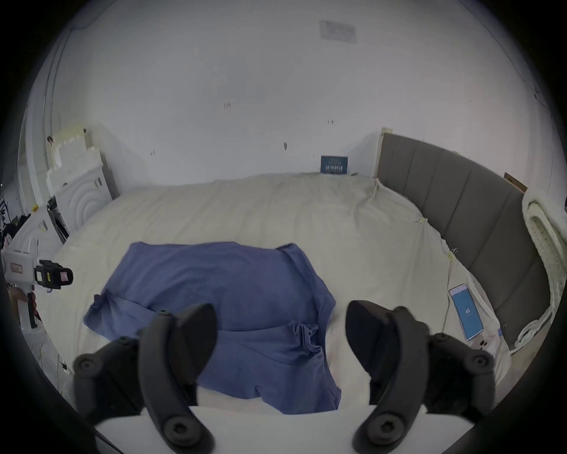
closer: the spot at pixel (430, 207) or the spot at pixel (197, 340): The spot at pixel (197, 340).
the spot at pixel (256, 179) observed depth: 92 centimetres.
depth reading for the spot at pixel (277, 122): 86 centimetres.
the spot at pixel (355, 100) camera range: 76 centimetres.
range to the spot at pixel (270, 166): 101 centimetres.
